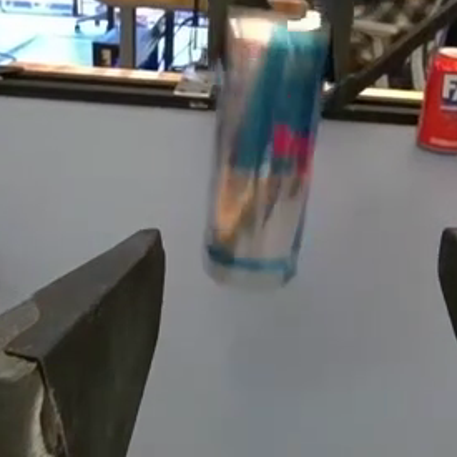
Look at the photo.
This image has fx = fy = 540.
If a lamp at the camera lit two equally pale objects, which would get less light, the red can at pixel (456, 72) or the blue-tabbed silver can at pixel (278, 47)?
The red can.
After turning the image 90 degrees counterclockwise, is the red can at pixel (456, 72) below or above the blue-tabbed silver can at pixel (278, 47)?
Above.
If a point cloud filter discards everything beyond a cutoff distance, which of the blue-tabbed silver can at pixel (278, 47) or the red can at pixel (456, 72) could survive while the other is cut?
The blue-tabbed silver can.
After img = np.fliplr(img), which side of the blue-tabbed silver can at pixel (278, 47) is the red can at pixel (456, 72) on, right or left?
Left.
